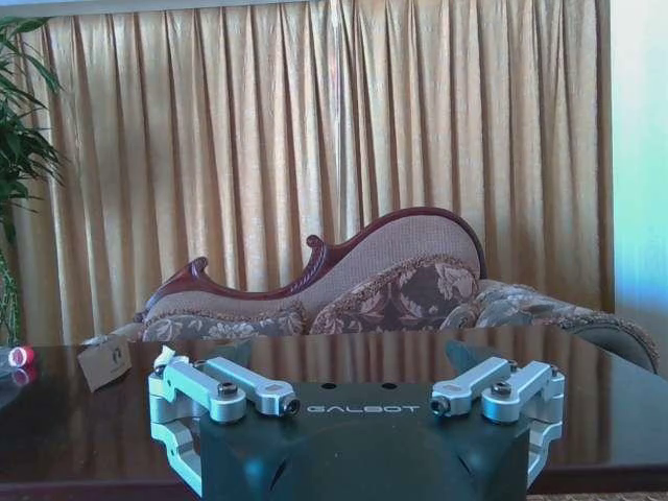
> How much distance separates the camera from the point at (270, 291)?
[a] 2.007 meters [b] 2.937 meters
a
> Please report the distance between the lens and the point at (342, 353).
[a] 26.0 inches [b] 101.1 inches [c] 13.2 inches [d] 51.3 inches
a
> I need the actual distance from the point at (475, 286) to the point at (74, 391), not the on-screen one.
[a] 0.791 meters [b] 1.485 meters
b
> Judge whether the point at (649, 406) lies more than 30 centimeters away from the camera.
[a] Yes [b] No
a
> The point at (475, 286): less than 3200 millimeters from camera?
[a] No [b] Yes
b
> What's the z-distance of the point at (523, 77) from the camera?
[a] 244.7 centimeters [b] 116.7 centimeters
a
